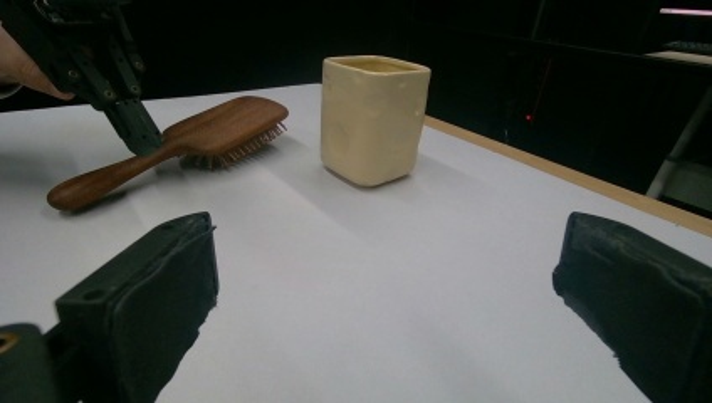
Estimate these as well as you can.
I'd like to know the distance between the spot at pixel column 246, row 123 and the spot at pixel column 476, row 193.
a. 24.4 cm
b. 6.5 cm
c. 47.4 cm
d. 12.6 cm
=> a.
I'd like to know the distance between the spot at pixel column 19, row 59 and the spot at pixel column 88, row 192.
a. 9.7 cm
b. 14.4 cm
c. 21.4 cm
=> a.
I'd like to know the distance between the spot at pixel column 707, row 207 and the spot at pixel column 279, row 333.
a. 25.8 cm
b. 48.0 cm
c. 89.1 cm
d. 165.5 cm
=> d.
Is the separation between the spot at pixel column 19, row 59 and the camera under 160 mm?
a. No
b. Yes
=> a.
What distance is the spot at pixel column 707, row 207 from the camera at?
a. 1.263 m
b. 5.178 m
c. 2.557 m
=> a.
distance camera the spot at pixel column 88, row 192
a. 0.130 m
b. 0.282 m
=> b.
